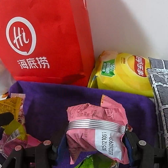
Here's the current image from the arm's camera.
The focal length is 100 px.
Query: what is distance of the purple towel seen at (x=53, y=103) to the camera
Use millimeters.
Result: I'd estimate 217 millimeters.
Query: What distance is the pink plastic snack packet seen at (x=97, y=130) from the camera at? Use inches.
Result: The depth is 3.2 inches.
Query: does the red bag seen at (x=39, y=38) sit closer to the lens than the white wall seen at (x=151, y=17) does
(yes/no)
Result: Yes
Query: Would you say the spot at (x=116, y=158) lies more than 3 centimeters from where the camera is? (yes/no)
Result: Yes
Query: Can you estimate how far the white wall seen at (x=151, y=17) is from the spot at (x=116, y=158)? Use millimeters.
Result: approx 283 millimeters
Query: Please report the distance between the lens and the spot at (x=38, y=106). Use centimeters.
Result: Roughly 22.0 centimeters from the viewpoint.
